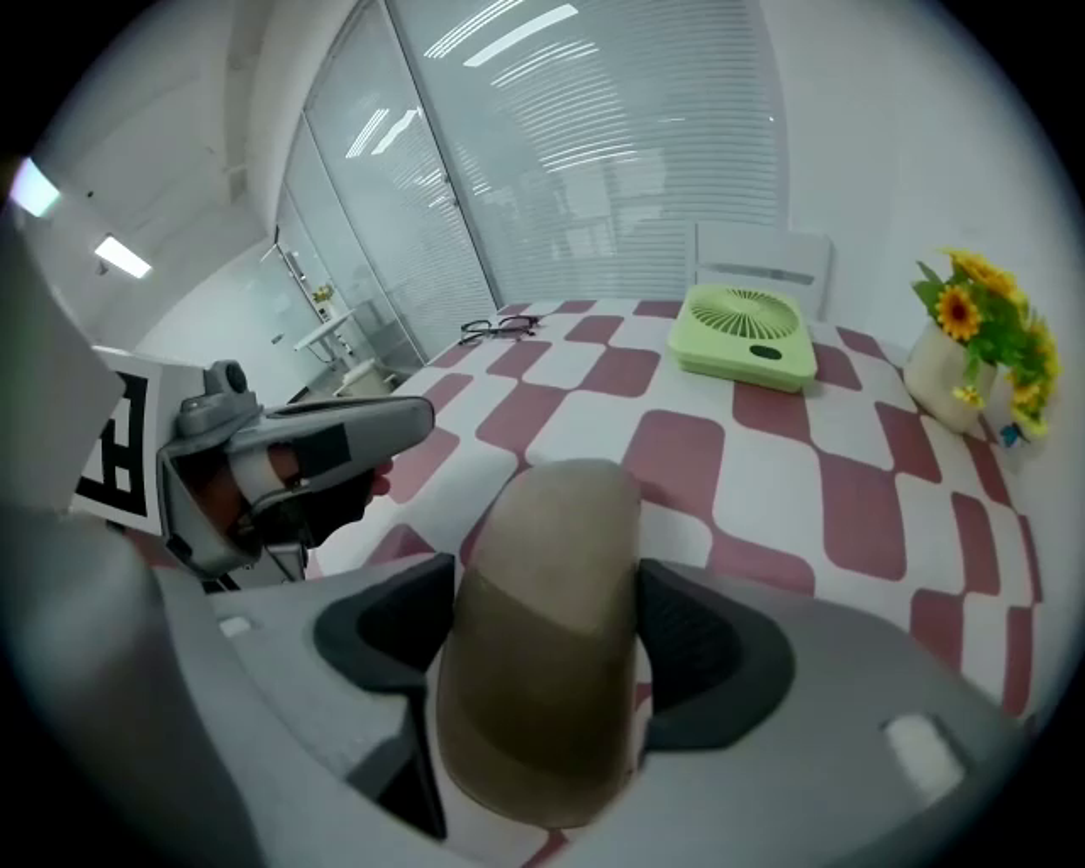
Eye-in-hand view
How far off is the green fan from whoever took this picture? 20 cm.
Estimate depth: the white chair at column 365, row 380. 171 cm.
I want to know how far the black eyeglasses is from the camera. 38 cm.
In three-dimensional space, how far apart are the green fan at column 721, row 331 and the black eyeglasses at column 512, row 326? 29 cm.
